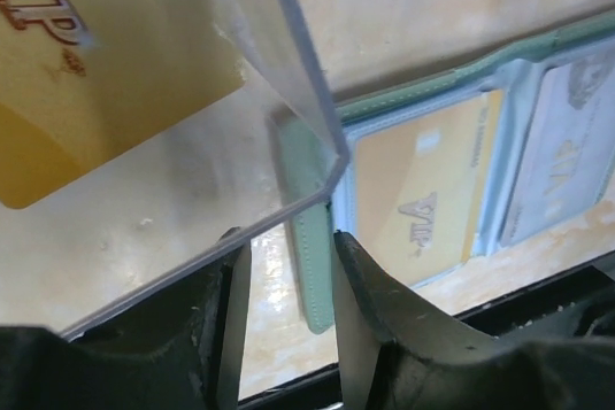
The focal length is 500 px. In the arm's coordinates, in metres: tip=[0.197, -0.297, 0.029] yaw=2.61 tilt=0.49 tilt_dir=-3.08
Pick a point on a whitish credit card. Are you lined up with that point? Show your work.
Whitish credit card: at (592, 83)
Spot straight below the gripper: (265, 211)
Offset right in the picture ≈ 0.124 m
Offset up in the picture ≈ 0.029 m
Picture right, in the arm's axes = (cos(yaw), sin(yaw)) = (cos(2.61), sin(2.61)) = (-0.862, 0.507)
Picture up, in the arm's axes = (-sin(yaw), cos(yaw)) = (-0.507, -0.862)
Move = offset right × picture right + offset up × picture up = 0.124 × (-0.862, 0.507) + 0.029 × (-0.507, -0.862) = (-0.122, 0.038) m
Goal = tip + move = (0.197, -0.297) + (-0.122, 0.038) = (0.075, -0.259) m
Distance to move = √((-0.122)² + 0.038²) = 0.128 m
Lined up (within 0.02 m)? 0.128 ≥ 0.02, so no
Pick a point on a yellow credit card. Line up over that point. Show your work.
Yellow credit card: at (423, 157)
Spot straight below the gripper: (265, 211)
Offset right in the picture ≈ 0.052 m
Offset up in the picture ≈ 0.013 m
Picture right, in the arm's axes = (cos(yaw), sin(yaw)) = (cos(2.61), sin(2.61)) = (-0.862, 0.507)
Picture up, in the arm's axes = (-sin(yaw), cos(yaw)) = (-0.507, -0.862)
Move = offset right × picture right + offset up × picture up = 0.052 × (-0.862, 0.507) + 0.013 × (-0.507, -0.862) = (-0.051, 0.015) m
Goal = tip + move = (0.197, -0.297) + (-0.051, 0.015) = (0.146, -0.282) m
Distance to move = √((-0.051)² + 0.015²) = 0.053 m
Already lined up (within 0.02 m)? 0.053 ≥ 0.02, so no
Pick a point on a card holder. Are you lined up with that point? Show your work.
Card holder: at (561, 83)
Spot straight below the gripper: (265, 211)
Offset right in the picture ≈ 0.106 m
Offset up in the picture ≈ 0.031 m
Picture right, in the arm's axes = (cos(yaw), sin(yaw)) = (cos(2.61), sin(2.61)) = (-0.862, 0.507)
Picture up, in the arm's axes = (-sin(yaw), cos(yaw)) = (-0.507, -0.862)
Move = offset right × picture right + offset up × picture up = 0.106 × (-0.862, 0.507) + 0.031 × (-0.507, -0.862) = (-0.107, 0.027) m
Goal = tip + move = (0.197, -0.297) + (-0.107, 0.027) = (0.090, -0.270) m
Distance to move = √((-0.107)² + 0.027²) = 0.110 m
Lined up (within 0.02 m)? 0.110 ≥ 0.02, so no
